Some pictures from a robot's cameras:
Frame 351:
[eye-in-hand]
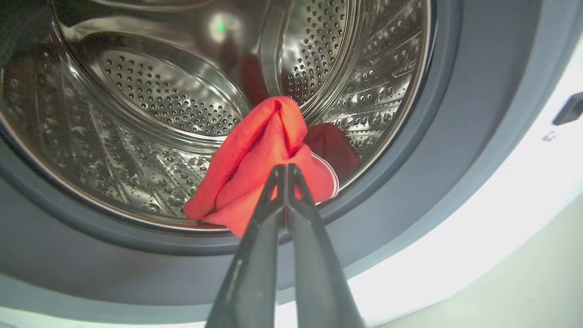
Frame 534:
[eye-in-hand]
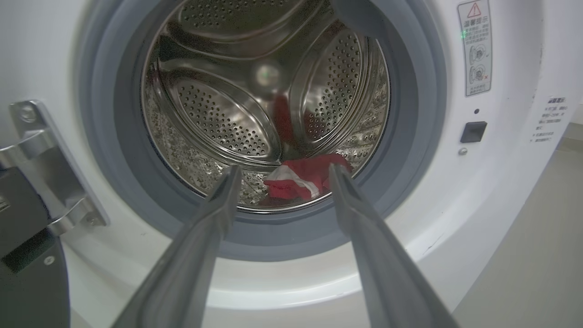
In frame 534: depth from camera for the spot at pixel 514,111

Close to 0.210 meters.

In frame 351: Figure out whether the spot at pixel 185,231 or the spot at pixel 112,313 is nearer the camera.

Going with the spot at pixel 112,313.

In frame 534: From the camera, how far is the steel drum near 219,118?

Depth: 0.617 meters.

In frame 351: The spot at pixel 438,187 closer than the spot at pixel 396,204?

yes

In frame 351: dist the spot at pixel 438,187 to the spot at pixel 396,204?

0.045 meters or so.

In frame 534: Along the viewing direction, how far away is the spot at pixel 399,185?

Maybe 0.256 meters.

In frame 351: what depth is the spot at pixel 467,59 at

The camera is 0.154 meters from the spot at pixel 467,59.

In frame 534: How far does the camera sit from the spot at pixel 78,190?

I'd estimate 0.223 meters.

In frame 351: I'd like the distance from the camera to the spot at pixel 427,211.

Approximately 0.193 meters.

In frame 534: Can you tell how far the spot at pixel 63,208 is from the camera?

About 0.216 meters from the camera.

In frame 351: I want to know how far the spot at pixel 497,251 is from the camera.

The camera is 0.218 meters from the spot at pixel 497,251.

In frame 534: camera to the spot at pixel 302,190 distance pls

It's roughly 0.457 meters from the lens.

